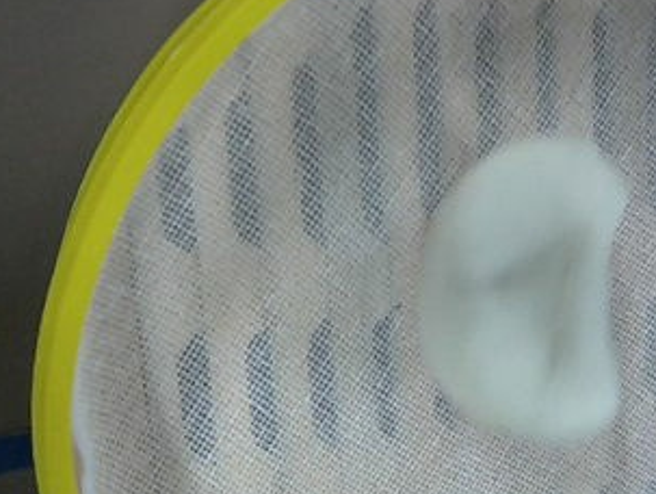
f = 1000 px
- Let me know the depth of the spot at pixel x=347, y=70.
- 22.1 cm.
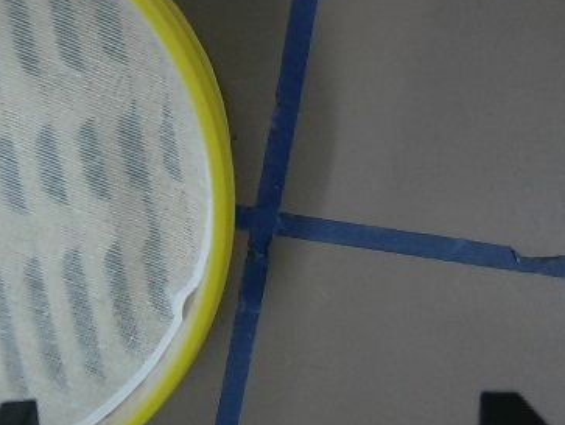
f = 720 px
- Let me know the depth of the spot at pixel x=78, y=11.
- 24.5 cm.
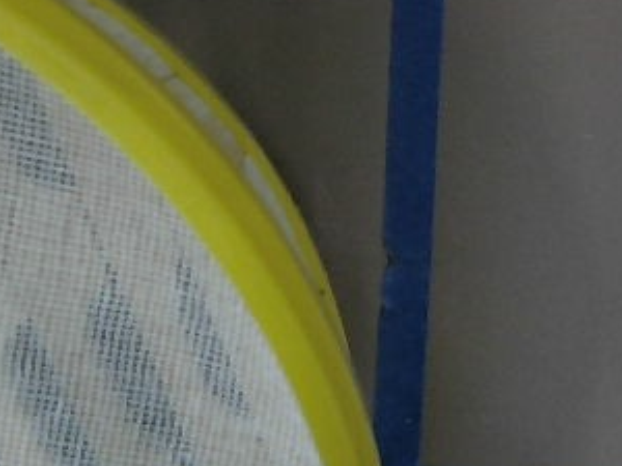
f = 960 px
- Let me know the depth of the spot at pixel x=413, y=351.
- 19.7 cm.
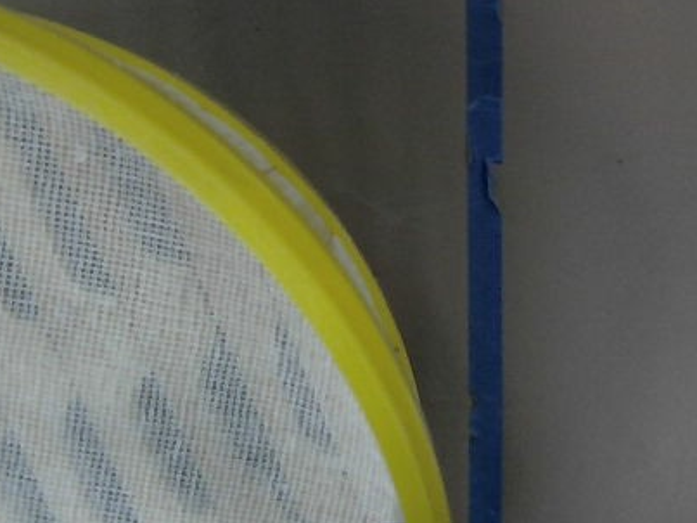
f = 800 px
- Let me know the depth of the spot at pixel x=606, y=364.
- 23.4 cm.
